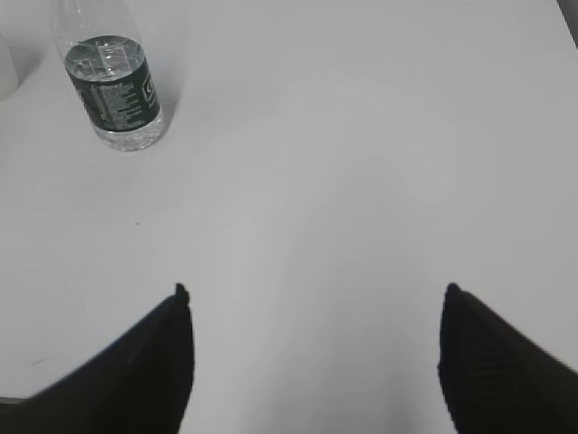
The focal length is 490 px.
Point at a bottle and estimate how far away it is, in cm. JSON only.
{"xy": [113, 88], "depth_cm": 39.5}
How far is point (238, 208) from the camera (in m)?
0.417
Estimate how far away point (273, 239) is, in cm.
40.2
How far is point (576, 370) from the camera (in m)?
0.355
